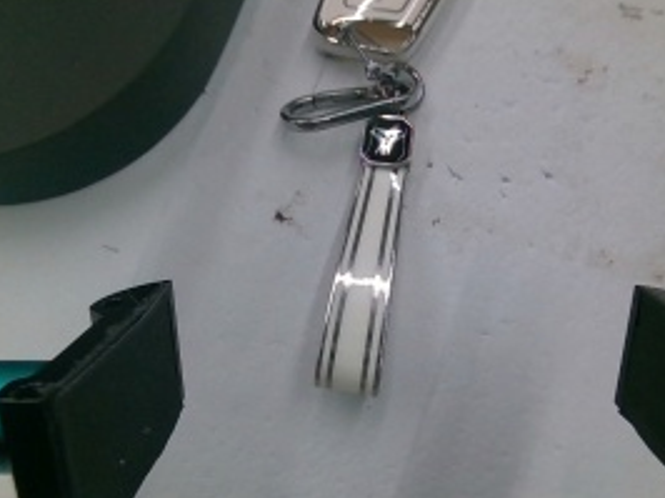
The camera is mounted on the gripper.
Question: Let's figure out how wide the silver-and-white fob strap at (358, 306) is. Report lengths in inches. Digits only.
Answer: 0.6

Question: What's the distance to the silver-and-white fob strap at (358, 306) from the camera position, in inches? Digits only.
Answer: 5.9

